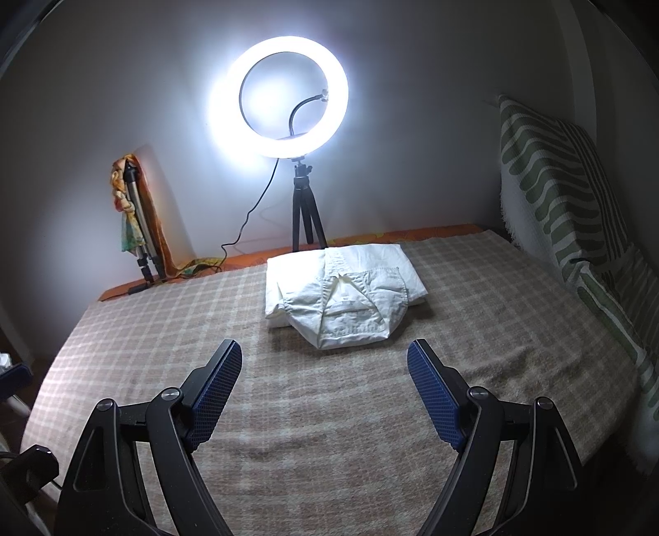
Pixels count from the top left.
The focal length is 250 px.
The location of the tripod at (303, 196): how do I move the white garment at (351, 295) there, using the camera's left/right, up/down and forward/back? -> left by 8.2 cm, up by 18.7 cm, forward by 12.3 cm
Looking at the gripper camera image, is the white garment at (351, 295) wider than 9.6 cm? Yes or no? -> yes
